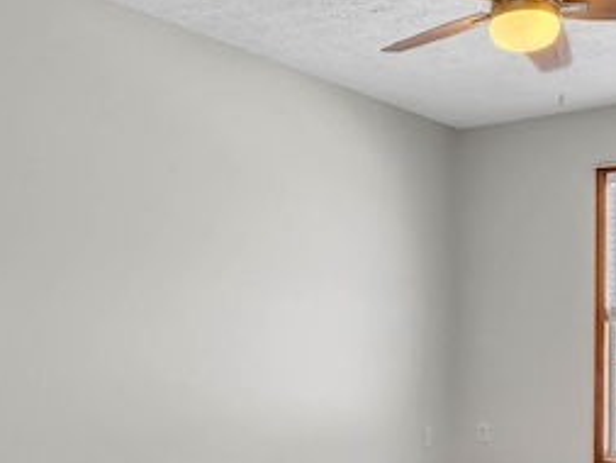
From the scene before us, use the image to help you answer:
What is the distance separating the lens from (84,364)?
283cm

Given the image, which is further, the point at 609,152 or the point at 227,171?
the point at 609,152

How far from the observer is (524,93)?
398 centimetres

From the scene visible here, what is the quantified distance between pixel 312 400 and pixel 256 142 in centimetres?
135

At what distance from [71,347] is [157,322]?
1.24 feet

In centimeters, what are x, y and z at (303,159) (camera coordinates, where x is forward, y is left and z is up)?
(380, 0, 36)

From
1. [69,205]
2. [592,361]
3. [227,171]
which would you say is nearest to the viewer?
[69,205]

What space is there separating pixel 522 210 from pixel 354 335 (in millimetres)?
1423

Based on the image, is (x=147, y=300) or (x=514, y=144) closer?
(x=147, y=300)

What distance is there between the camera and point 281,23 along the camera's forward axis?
3187mm

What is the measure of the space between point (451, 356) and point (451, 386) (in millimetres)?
203

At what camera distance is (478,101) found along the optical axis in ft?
13.7

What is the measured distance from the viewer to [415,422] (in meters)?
4.39

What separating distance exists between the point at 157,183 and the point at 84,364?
803 mm

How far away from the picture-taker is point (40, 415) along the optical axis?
2.70 m

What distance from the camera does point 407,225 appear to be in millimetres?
4457

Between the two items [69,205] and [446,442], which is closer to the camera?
[69,205]

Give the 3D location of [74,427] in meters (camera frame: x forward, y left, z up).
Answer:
(2.78, 0.87, -0.75)

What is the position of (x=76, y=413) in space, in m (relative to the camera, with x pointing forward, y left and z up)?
(2.79, 0.86, -0.70)

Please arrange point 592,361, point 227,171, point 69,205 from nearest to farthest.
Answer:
point 69,205 → point 227,171 → point 592,361

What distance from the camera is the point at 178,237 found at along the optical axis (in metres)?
3.20

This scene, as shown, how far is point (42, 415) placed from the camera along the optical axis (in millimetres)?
2702

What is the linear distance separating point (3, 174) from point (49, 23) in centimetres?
60
